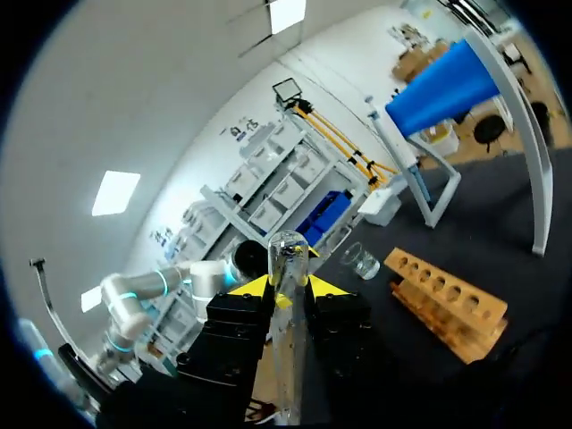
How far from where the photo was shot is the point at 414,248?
351mm

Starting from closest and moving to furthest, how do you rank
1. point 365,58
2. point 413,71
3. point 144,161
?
1. point 144,161
2. point 413,71
3. point 365,58

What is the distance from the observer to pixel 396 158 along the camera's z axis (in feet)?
1.08

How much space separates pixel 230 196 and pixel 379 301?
223.2 cm

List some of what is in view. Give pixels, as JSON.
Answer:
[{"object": "tube", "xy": [288, 340]}, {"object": "small glass beaker", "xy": [360, 260]}, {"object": "rack", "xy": [450, 303]}]

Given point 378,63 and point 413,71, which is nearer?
point 413,71

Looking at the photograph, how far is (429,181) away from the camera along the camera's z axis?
449 millimetres

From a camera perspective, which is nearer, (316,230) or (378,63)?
(316,230)

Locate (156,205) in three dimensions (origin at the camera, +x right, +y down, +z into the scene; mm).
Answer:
(-2077, -60, 2415)

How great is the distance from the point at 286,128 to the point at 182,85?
48.79 inches

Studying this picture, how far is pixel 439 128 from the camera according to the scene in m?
1.44

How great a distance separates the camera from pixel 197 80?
1.53 metres

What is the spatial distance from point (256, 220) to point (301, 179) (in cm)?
60.2

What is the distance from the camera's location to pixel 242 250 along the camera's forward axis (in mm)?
359

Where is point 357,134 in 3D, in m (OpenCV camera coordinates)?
(0.928, -1.016, 2.319)

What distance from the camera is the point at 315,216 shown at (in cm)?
218.1

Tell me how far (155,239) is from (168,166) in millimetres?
1192

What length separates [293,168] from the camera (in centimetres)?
177.7
